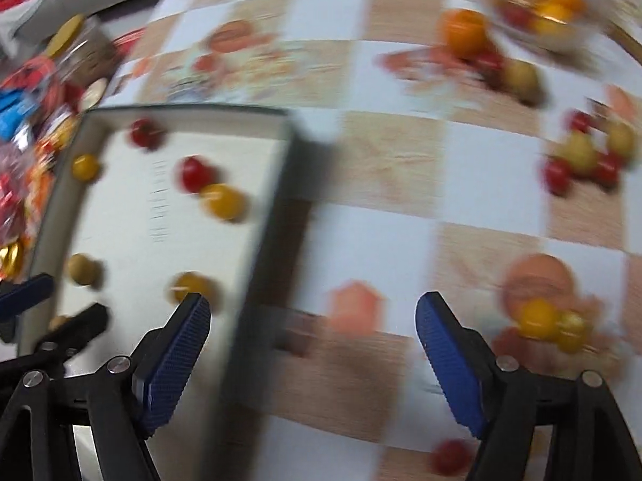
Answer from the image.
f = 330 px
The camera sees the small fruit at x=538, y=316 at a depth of 12.7 centimetres.
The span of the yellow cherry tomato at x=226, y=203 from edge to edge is 1.9 centimetres.
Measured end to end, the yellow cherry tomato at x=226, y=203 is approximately 2.8 centimetres.
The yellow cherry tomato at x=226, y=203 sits 18.3 centimetres from the camera.
